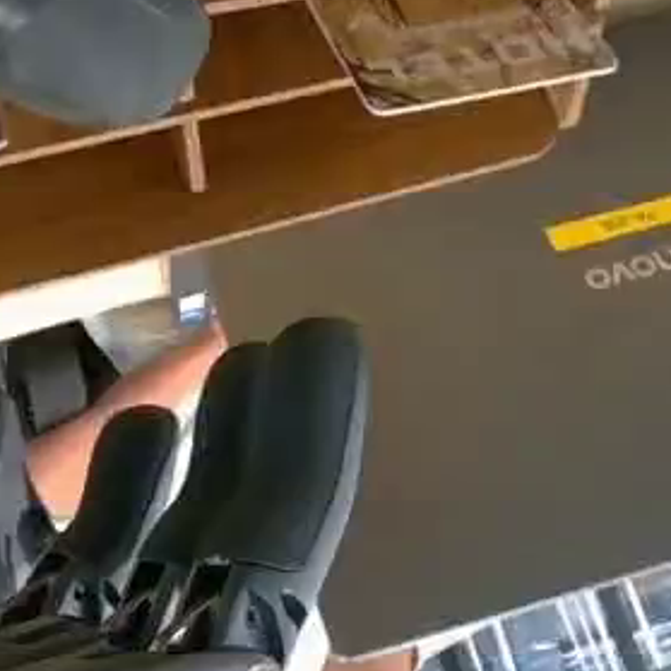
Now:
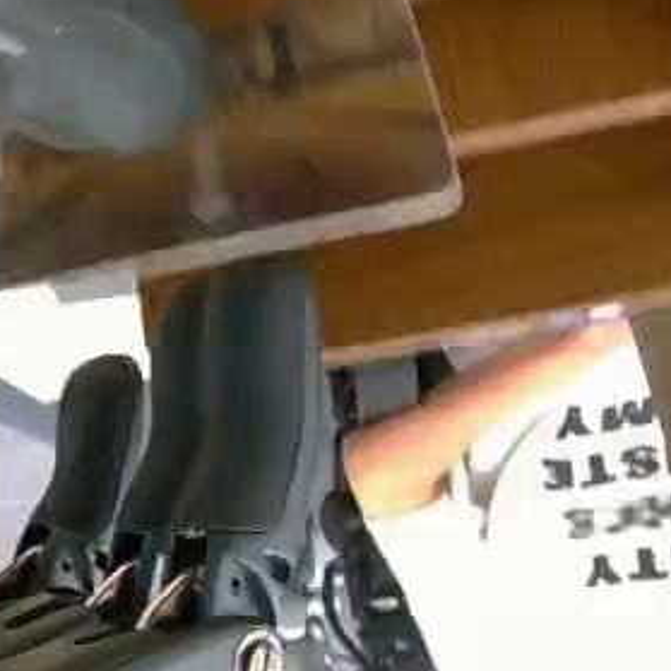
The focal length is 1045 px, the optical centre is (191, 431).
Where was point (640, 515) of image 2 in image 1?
hidden
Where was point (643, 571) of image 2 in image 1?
hidden
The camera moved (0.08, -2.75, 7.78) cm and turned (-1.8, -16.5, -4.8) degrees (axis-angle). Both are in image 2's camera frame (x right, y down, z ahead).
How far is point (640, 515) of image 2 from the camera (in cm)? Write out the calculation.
Match in image 1: hidden, so can't triangulate
Depth ~ 97.2 cm
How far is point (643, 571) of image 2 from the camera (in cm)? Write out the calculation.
Match in image 1: hidden, so can't triangulate
Depth ~ 98.0 cm
